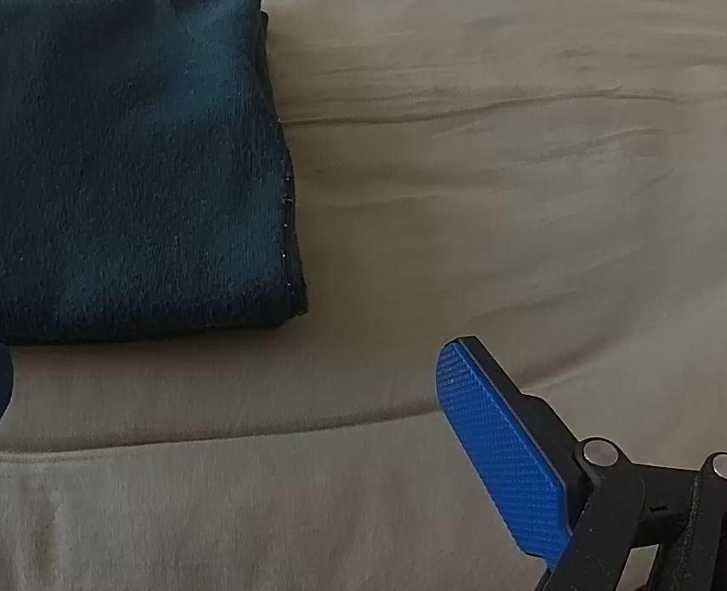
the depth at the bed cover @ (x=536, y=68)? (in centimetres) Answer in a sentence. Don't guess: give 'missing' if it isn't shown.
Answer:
From where the picture was taken, the bed cover @ (x=536, y=68) is about 40.8 centimetres away.
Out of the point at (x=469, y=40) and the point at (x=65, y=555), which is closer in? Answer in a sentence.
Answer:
When the point at (x=469, y=40) and the point at (x=65, y=555) are compared by distance to the camera, the closer is the point at (x=65, y=555).
